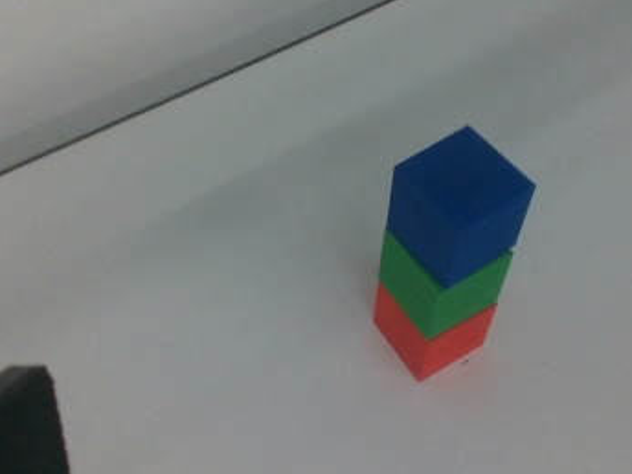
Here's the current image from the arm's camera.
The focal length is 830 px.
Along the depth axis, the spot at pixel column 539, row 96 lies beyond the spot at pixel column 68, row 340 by 0.14 m.
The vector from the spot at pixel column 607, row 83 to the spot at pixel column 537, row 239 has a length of 0.18 m.
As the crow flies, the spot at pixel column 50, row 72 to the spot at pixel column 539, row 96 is 0.38 m.
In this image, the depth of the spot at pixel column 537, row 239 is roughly 0.57 m.
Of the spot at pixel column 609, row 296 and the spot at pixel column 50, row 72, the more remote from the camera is the spot at pixel column 50, row 72.
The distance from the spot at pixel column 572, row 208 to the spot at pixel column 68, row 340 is 0.35 m.
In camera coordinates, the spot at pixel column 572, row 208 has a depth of 0.58 m.
